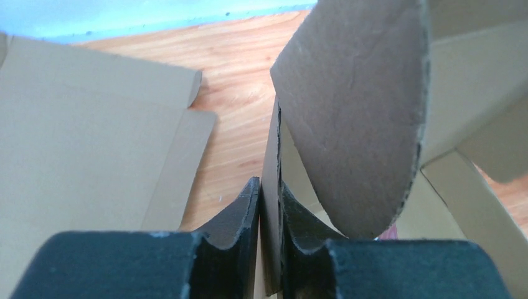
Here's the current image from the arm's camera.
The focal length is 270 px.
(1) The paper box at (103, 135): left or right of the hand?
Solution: Left!
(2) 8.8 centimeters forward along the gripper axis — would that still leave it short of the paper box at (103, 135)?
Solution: Yes.
